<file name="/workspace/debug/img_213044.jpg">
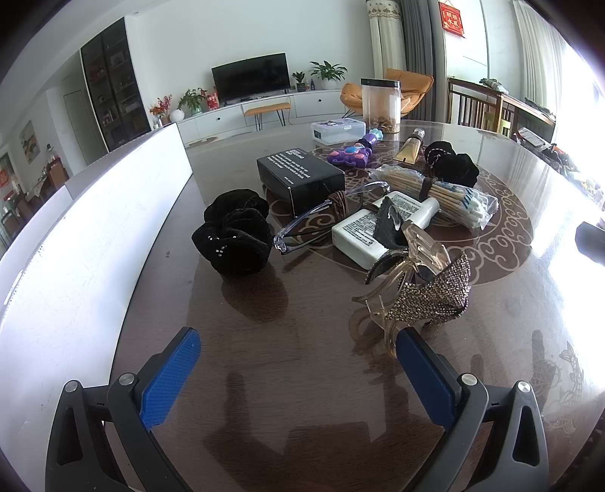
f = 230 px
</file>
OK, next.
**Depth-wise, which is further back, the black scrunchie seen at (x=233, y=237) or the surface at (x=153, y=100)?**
The surface at (x=153, y=100) is the farther one.

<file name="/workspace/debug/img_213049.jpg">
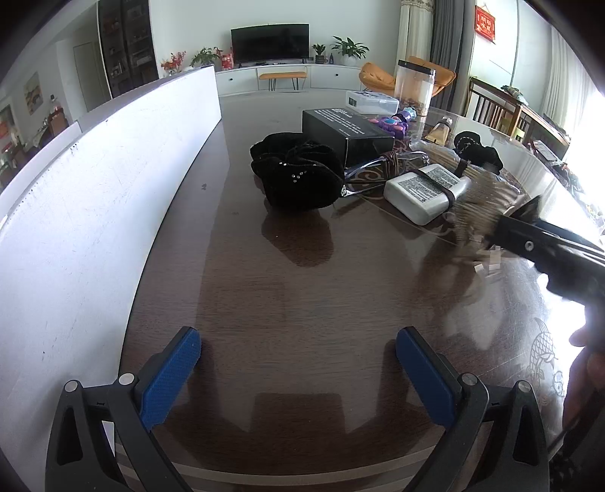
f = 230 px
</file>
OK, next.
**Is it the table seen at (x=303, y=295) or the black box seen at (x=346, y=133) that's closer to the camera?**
The table is the nearer one.

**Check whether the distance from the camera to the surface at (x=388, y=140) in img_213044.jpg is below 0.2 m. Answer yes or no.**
no

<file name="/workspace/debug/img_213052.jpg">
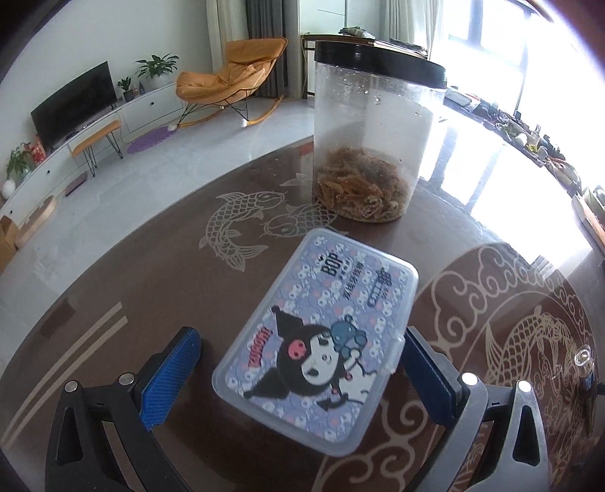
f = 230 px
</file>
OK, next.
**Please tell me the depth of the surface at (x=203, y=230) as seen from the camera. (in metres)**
Estimated at 0.167 m.

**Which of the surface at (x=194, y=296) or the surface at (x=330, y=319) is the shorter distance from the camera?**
The closer one is the surface at (x=330, y=319).

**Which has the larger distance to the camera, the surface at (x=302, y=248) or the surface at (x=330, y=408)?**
That's the surface at (x=302, y=248).

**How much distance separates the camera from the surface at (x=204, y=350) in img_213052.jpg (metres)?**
The camera is 0.115 m from the surface at (x=204, y=350) in img_213052.jpg.

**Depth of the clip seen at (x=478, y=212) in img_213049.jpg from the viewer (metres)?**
About 0.105 m from the camera.

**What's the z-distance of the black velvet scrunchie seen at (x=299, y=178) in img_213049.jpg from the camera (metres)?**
Depth: 0.128 m.

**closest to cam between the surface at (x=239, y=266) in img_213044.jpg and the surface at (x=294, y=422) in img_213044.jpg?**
Pretty sure it's the surface at (x=294, y=422) in img_213044.jpg.

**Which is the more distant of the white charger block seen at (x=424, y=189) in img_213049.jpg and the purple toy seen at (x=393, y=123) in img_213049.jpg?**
It's the purple toy.

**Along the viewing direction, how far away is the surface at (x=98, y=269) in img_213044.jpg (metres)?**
I'd estimate 0.133 m.

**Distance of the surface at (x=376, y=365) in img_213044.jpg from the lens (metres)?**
0.116 m.

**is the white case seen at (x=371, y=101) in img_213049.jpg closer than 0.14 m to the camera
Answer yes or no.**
no

